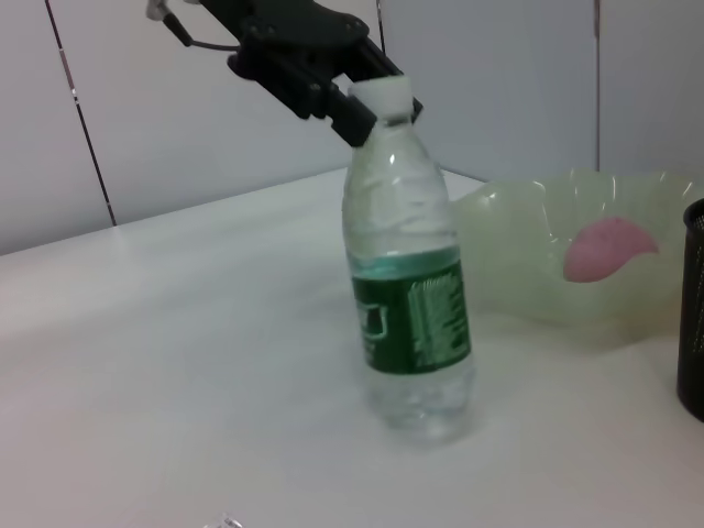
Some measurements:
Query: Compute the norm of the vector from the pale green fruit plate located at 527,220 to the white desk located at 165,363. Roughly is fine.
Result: roughly 320 mm
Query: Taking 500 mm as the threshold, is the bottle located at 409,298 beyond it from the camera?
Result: no
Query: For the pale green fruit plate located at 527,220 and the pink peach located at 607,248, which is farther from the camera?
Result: the pale green fruit plate
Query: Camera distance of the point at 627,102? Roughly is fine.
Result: roughly 567 mm
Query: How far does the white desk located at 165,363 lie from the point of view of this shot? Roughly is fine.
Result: roughly 494 mm
